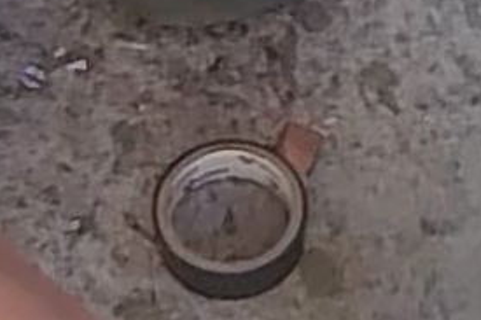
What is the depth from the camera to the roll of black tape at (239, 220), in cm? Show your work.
Edges: (230, 139), (229, 301)
Physical size across the view ≈ 5.4 cm
Apparent size = √((230 − 229)² + (301 − 139)²) = 162 px
Focal length ≈ 1200 px
Distance = focal length × physical size / apparent size = 1200 × 5.4 / 162 = 40.0 cm
